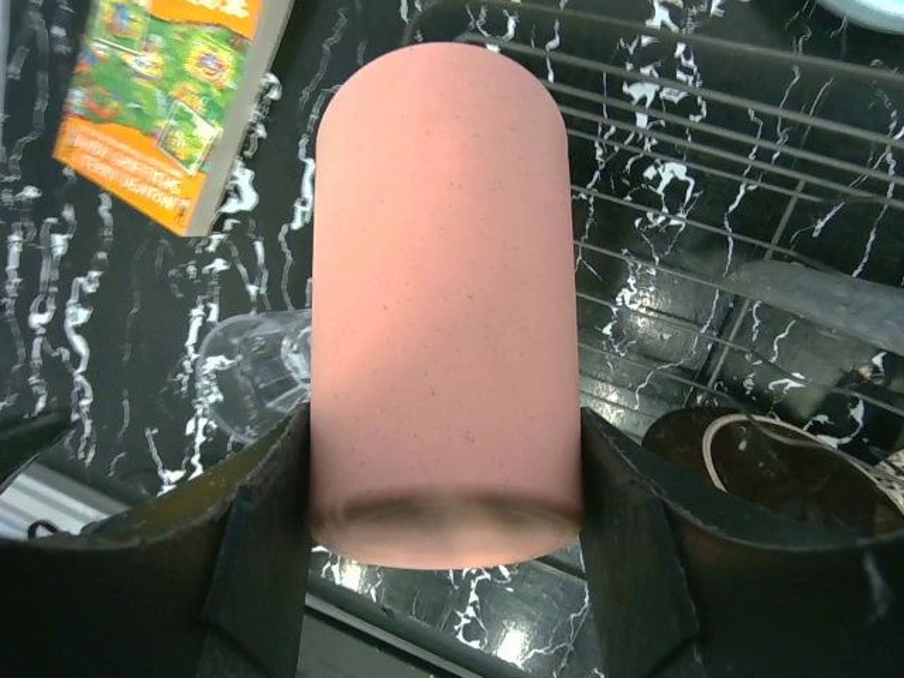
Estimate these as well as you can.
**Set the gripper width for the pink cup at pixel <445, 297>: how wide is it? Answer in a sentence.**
The pink cup at pixel <445, 297> is approximately 6.4 cm in width.

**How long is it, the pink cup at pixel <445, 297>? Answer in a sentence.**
In the real world, the longest dimension of the pink cup at pixel <445, 297> is about 13.2 cm.

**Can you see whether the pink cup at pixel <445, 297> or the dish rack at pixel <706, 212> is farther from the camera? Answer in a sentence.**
Measured from the camera, the farther of the pink cup at pixel <445, 297> and the dish rack at pixel <706, 212> is the dish rack.

